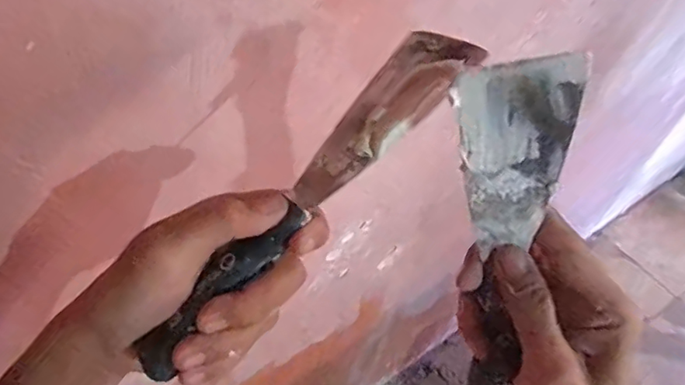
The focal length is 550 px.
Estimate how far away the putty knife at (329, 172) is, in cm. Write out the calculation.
Edges: (455, 39), (139, 364)
Physical size parallel to the image plane ≈ 20.5 cm
Apparent size = √((455 − 139)² + (364 − 39)²) = 453 px
Depth = focal length × physical size ÷ apparent size = 550 × 20.5 ÷ 453 = 24.9 cm
